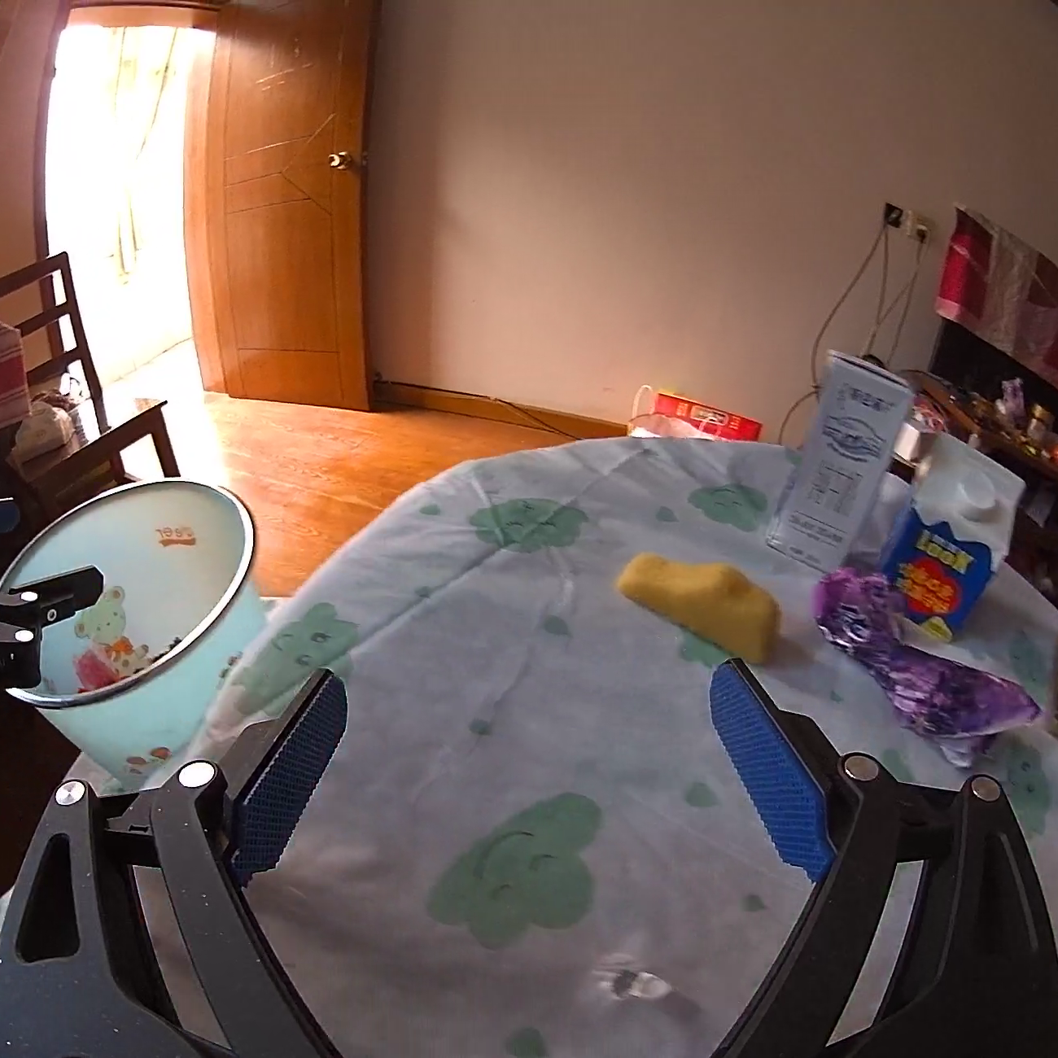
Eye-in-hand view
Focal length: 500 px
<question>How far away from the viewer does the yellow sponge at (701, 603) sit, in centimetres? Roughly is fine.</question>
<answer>about 22 centimetres</answer>
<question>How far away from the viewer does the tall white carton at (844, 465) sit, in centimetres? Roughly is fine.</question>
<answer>about 25 centimetres</answer>
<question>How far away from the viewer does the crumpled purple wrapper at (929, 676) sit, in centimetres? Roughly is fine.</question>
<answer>about 17 centimetres</answer>
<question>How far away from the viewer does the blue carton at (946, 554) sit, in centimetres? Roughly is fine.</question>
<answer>about 22 centimetres</answer>
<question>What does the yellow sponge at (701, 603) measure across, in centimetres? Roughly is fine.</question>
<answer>about 4 centimetres</answer>
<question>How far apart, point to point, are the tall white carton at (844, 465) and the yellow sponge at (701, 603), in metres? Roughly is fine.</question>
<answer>about 0.13 metres</answer>
